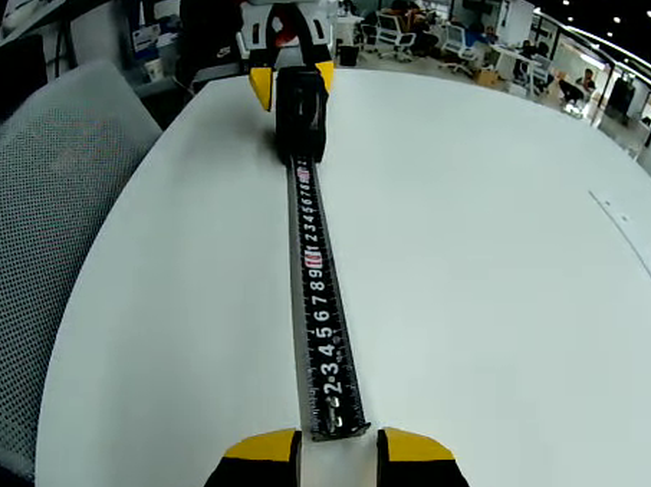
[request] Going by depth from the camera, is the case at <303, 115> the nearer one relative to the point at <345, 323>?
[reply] No.
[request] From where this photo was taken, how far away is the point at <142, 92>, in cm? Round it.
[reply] 91 cm.
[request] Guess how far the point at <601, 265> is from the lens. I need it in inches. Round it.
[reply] 8 in.
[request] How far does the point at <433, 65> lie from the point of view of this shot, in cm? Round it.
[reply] 362 cm.
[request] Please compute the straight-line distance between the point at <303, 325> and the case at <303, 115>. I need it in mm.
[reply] 187 mm.
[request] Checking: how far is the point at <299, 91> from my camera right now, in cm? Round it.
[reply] 25 cm.
